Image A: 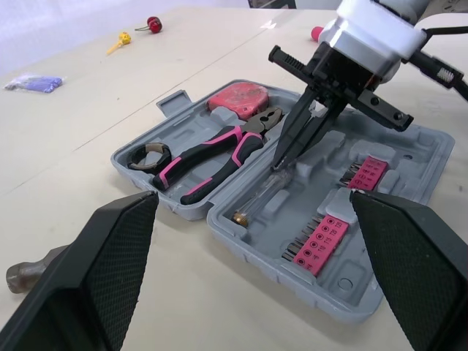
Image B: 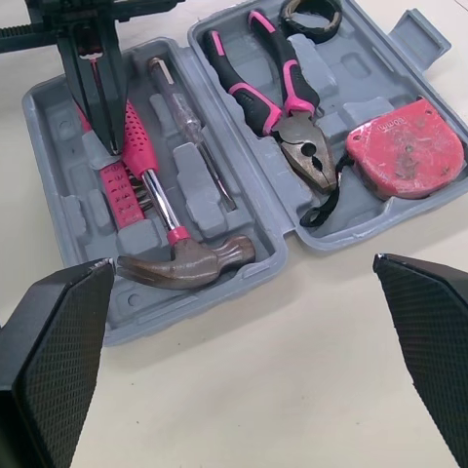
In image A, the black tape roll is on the left.
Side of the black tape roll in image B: right.
